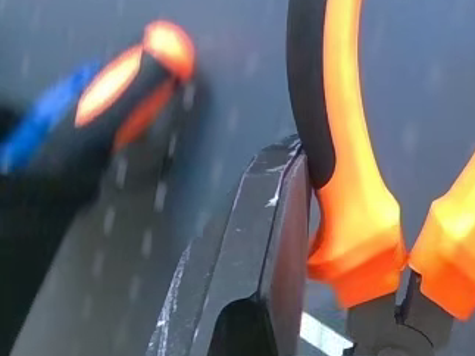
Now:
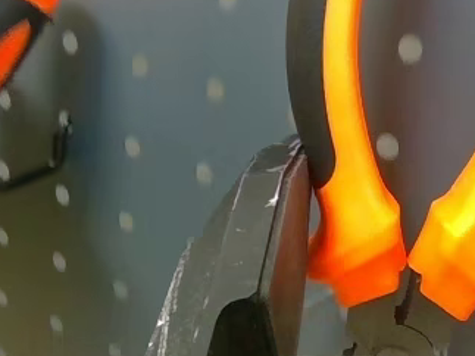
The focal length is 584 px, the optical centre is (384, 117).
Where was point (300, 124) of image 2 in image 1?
on the gripper
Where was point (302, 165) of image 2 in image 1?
on the gripper
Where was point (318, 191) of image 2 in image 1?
on the gripper
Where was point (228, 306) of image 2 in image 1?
on the gripper
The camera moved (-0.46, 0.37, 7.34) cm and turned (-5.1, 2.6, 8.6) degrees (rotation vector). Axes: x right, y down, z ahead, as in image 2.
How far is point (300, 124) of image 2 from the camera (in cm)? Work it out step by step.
Same point in image 1: it moves with the camera, so can't triangulate
Depth: about 12.4 cm
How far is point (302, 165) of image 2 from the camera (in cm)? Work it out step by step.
Same point in image 1: it moves with the camera, so can't triangulate
Depth: about 12.2 cm
